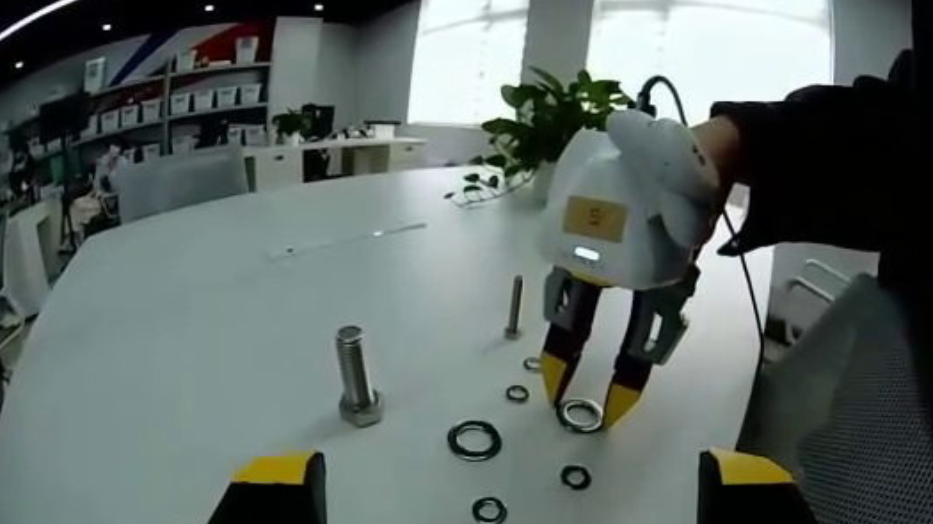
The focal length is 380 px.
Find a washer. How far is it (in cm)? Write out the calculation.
Pixel: (466, 427)
Edge pixels: (448, 440), (500, 440)
Size in pixels = 500 − 448 = 52 px
Physical size ≈ 3.4 cm
Distance = focal length × physical size / size in pixels = 380 × 3.4 / 52 = 24.8 cm
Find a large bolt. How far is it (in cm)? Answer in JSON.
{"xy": [359, 405], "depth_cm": 23.2}
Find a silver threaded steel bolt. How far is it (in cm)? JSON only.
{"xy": [518, 285], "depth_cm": 33.4}
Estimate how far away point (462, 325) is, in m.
0.368
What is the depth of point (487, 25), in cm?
300.6
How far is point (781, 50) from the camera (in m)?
1.474
